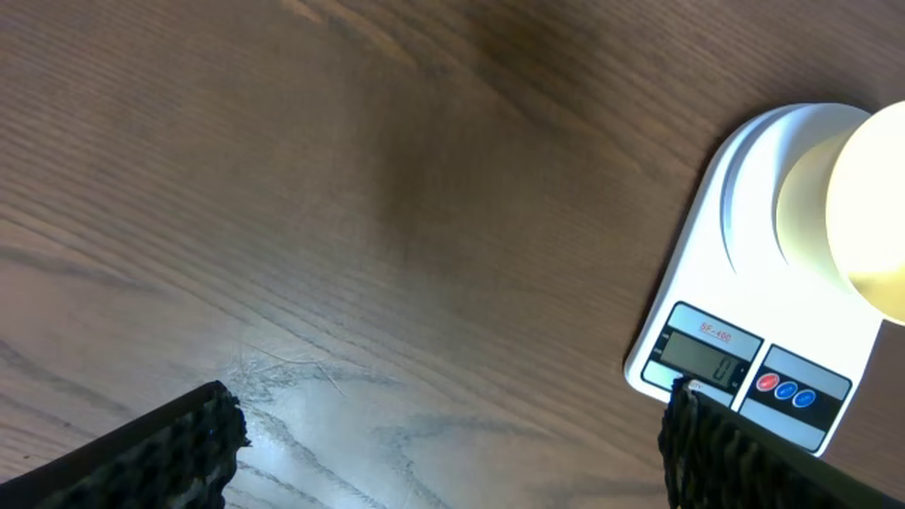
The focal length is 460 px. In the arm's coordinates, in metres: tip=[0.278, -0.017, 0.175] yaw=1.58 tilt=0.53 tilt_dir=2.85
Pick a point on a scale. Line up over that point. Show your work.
Scale: at (755, 330)
Where the gripper would land: (401, 324)
Error right in the picture ~ 0.223 m
Error up in the picture ~ -0.003 m
Picture right, in the arm's axes = (cos(yaw), sin(yaw)) = (cos(1.58), sin(1.58)) = (-0.009, 1.000)
Picture up, in the arm's axes = (-sin(yaw), cos(yaw)) = (-1.000, -0.009)
Move = error right * picture right + error up * picture up = 0.223 * (-0.009, 1.000) + (-0.003) * (-1.000, -0.009) = (0.001, 0.223) m
New position = tip + move = (0.278, -0.017) + (0.001, 0.223) = (0.279, 0.206) m
Distance to move = sqrt(0.001**2 + 0.223**2) = 0.223 m
Lined up to begin with (within 0.02 m)? 0.223 >= 0.02, so no
